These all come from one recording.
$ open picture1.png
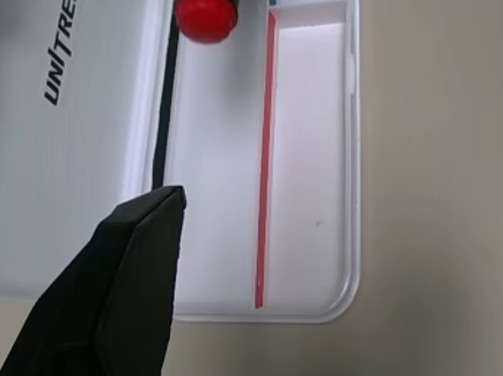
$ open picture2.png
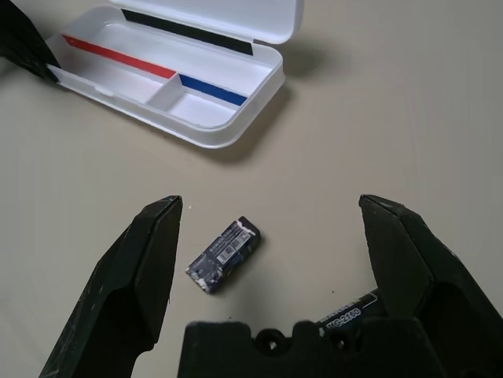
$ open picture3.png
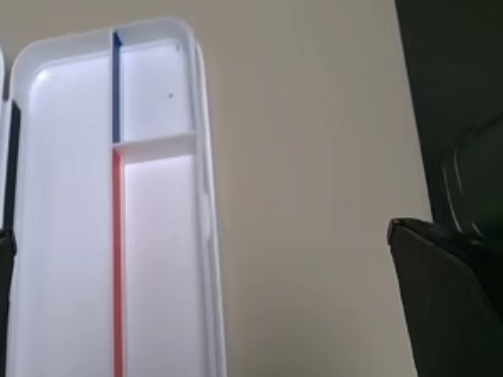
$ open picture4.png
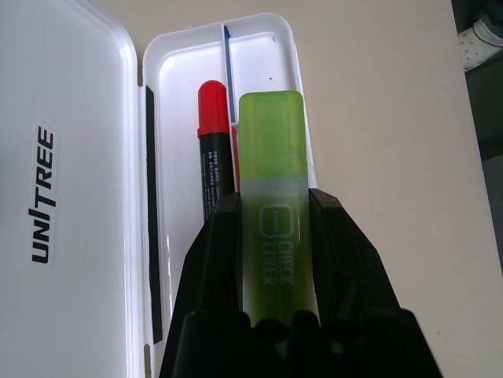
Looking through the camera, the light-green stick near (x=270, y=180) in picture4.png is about 107 mm away.
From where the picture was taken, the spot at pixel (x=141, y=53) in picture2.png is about 260 mm away.
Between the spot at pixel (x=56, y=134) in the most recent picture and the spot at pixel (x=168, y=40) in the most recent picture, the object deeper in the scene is the spot at pixel (x=168, y=40) in the most recent picture.
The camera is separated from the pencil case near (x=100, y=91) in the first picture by 242 mm.
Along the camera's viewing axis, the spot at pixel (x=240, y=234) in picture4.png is 98 mm out.
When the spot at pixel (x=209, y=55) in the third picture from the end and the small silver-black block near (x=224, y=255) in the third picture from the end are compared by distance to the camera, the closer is the small silver-black block near (x=224, y=255) in the third picture from the end.
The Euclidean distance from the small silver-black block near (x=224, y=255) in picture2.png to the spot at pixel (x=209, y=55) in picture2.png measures 169 mm.
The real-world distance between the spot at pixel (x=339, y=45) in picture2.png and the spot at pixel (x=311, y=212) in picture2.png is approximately 152 mm.
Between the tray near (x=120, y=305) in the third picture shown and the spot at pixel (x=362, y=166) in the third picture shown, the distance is 109 mm.
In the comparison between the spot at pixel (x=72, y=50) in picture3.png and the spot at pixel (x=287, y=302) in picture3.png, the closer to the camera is the spot at pixel (x=287, y=302) in picture3.png.
